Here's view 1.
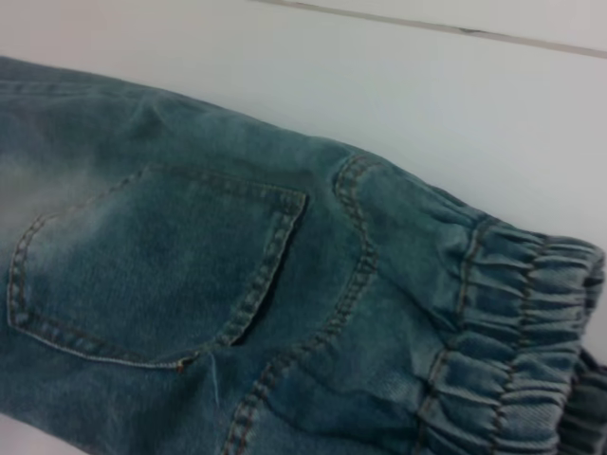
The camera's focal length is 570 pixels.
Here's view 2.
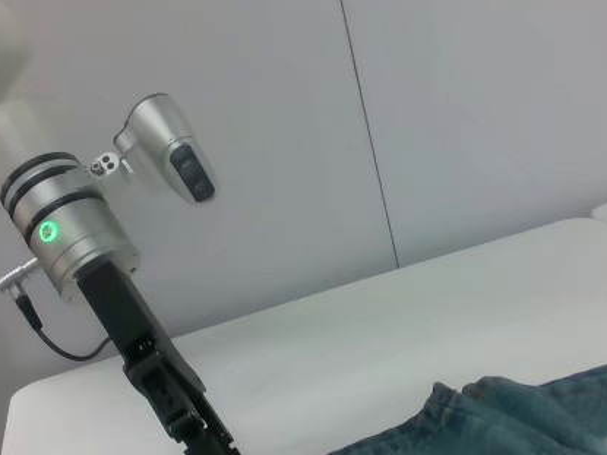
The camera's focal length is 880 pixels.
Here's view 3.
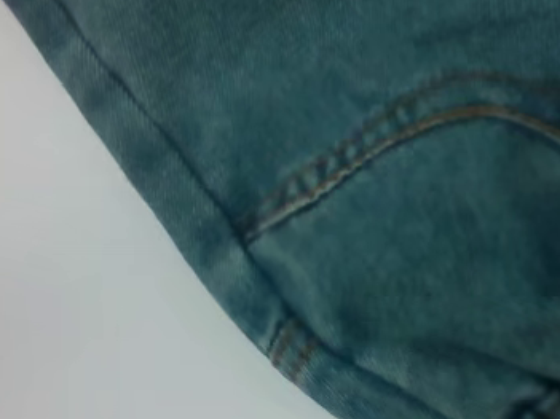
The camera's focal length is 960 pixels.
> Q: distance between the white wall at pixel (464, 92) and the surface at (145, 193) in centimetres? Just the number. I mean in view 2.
33.5
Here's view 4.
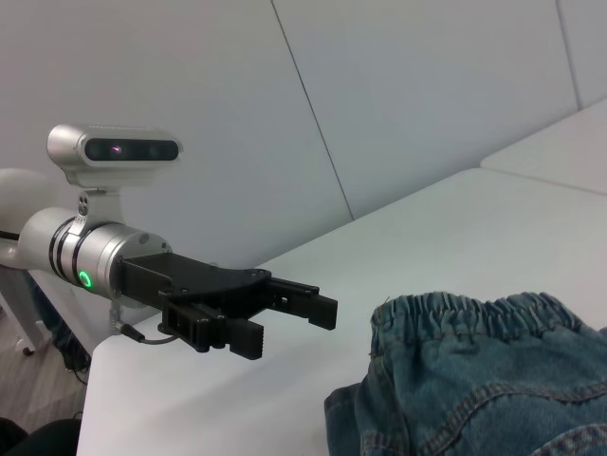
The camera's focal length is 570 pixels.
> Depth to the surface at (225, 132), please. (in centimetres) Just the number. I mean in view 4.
78.4
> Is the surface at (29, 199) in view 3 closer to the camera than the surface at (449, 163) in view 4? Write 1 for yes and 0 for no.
1
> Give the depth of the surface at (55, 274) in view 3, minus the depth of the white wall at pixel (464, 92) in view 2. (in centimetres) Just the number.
-64.2
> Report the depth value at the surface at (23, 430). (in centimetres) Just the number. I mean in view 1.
27.7
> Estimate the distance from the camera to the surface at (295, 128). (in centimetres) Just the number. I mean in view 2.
87.2
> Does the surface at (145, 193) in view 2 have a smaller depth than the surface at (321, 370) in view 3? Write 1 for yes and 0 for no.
0
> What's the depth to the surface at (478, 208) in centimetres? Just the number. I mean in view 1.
27.6
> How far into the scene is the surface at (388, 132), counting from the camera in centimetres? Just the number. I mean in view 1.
31.2
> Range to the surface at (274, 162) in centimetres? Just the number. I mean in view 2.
87.5
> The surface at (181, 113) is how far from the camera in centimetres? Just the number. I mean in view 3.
25.5
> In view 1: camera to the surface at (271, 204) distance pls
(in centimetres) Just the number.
28.8
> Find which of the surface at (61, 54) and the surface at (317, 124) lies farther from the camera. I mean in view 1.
surface at (61, 54)
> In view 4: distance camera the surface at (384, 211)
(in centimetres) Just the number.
83.1
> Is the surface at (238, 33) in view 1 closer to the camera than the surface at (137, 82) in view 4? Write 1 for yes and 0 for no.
1
